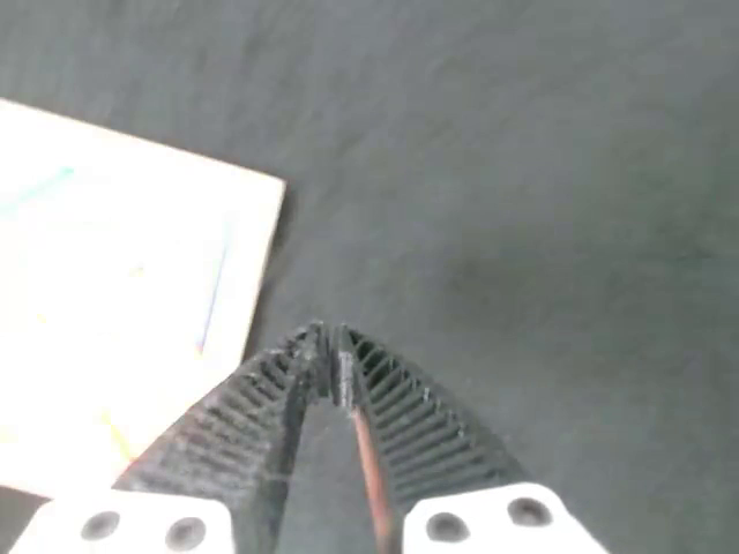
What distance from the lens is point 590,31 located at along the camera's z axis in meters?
0.161

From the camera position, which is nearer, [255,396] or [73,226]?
[255,396]

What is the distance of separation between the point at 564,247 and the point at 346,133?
78 millimetres

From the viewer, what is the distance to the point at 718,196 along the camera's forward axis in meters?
0.168

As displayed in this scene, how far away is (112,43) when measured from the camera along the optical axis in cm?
15.9

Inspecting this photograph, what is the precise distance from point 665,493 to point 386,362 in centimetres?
13.3

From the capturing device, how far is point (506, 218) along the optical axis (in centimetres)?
16.7

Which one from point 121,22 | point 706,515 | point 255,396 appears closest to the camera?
point 255,396

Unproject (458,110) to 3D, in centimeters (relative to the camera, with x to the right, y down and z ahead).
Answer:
(3.0, -4.9, 16.3)

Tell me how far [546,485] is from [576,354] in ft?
0.151

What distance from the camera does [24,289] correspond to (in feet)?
0.543

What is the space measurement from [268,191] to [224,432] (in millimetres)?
91

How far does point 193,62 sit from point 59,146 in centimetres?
4.8

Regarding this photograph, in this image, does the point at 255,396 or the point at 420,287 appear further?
the point at 420,287

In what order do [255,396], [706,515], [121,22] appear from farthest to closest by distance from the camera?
[706,515] → [121,22] → [255,396]

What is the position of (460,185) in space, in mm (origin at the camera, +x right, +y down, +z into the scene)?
(31, -26, 165)

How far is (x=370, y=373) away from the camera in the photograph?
108mm

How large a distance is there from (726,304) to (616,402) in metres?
0.048

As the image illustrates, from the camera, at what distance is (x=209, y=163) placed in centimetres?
16.1

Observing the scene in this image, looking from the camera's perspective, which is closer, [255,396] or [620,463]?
[255,396]

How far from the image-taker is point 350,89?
161 mm

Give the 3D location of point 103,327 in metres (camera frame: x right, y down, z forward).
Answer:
(-0.082, 0.018, 0.167)

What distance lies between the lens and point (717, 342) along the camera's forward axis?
0.173 m
